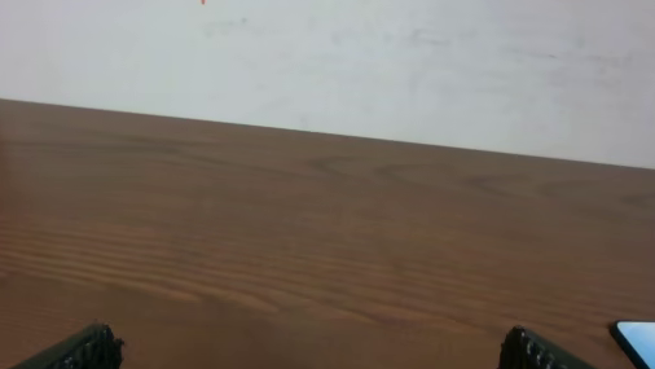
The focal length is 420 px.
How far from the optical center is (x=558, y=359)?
7.6 centimetres

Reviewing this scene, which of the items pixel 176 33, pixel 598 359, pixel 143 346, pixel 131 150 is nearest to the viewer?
pixel 143 346

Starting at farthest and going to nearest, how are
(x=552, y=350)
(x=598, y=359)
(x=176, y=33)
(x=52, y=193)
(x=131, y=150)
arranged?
(x=176, y=33) → (x=131, y=150) → (x=52, y=193) → (x=598, y=359) → (x=552, y=350)

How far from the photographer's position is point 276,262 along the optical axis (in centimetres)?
37.0

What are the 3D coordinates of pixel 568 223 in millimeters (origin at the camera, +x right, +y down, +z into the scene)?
(267, 43, 471)

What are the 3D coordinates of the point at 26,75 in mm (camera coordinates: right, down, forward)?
(-455, -164, 620)

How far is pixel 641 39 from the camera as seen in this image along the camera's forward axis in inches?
21.44

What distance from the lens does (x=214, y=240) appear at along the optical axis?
1.277ft

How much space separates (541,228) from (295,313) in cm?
29.3

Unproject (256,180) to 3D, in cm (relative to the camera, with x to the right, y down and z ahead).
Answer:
(-8.3, -0.4, 49.0)

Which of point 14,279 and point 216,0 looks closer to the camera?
point 14,279

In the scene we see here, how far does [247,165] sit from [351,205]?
0.147 meters

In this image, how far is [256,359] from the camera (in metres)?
0.282

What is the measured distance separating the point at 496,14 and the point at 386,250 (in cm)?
34.8

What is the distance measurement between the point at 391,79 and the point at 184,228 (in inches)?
13.71

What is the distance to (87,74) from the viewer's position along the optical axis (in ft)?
2.009

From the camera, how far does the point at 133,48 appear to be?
23.24 inches

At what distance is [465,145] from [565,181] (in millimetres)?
139

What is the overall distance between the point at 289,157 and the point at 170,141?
16.3 centimetres

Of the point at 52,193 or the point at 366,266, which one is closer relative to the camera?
the point at 366,266

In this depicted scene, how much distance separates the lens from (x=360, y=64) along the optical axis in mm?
581

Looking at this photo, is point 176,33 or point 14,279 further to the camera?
point 176,33

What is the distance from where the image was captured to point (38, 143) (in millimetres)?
526
